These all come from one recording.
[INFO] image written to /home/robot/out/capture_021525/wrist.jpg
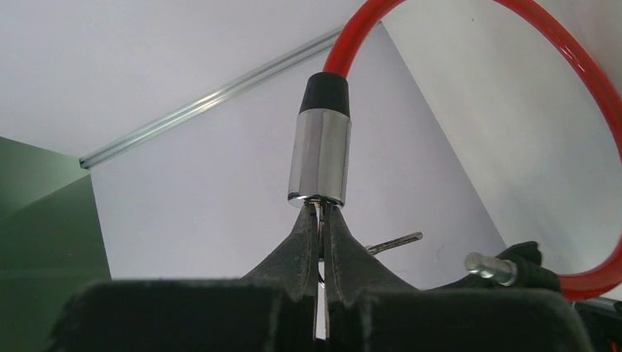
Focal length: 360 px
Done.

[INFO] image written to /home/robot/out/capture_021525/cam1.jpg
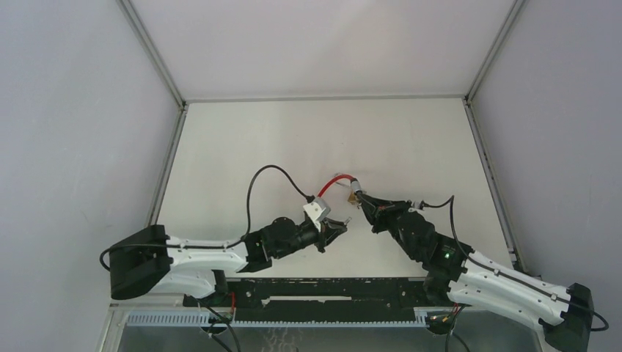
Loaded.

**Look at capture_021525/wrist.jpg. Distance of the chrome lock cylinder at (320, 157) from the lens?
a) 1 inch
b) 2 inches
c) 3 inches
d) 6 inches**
d) 6 inches

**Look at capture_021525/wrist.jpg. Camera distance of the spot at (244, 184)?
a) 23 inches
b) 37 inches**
b) 37 inches

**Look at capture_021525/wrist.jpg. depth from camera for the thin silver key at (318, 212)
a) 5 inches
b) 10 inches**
a) 5 inches

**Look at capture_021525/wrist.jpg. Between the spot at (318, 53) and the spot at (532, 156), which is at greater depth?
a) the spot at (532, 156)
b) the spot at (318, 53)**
b) the spot at (318, 53)

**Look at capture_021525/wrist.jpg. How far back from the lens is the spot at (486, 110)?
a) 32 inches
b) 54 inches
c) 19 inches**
c) 19 inches

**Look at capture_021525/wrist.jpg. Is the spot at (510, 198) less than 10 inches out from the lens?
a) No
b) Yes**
a) No

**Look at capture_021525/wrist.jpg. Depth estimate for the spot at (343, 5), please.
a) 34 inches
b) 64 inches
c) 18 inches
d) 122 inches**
a) 34 inches

